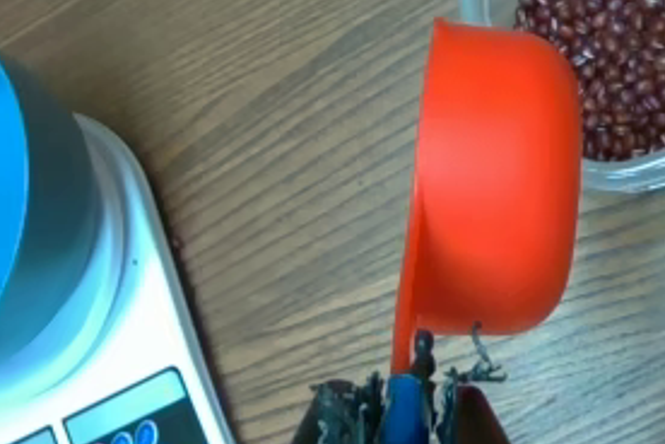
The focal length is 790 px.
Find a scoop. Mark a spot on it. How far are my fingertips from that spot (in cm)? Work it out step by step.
Where the fingertips would meet: pixel (425, 426), depth ≈ 9.5 cm
Scoop: pixel (495, 170), depth ≈ 12.7 cm
Forward = object depth - fingertip depth = 12.7 - 9.5 = 3.2 cm
Right of the fingertips ≈ 1.1 cm
Down from the fingertips ≈ -3.0 cm
Straight-line distance = √(forward² + right² + down²) = √(3.2² + 1.1² + (-3.0)²) = 4.5 cm
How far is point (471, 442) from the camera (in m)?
0.075
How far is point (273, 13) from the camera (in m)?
0.401
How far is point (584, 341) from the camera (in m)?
0.324
